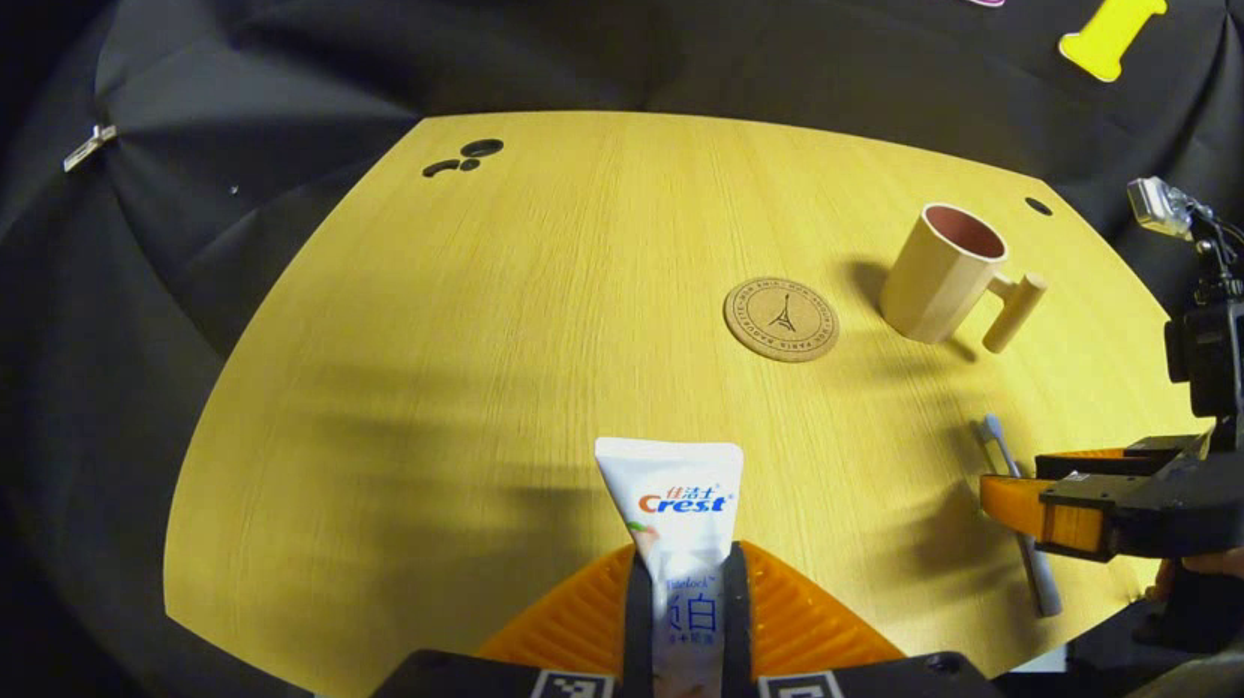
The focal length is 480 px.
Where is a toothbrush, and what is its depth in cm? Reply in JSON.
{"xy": [991, 424], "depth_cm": 31.1}
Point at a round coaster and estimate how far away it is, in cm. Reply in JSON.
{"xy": [778, 316], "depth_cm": 37.3}
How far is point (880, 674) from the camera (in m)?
0.063
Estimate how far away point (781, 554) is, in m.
0.247
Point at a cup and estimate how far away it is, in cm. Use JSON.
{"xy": [952, 259], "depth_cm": 31.3}
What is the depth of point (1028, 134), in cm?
59.1
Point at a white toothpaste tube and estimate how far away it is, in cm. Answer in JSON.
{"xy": [672, 481], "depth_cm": 11.7}
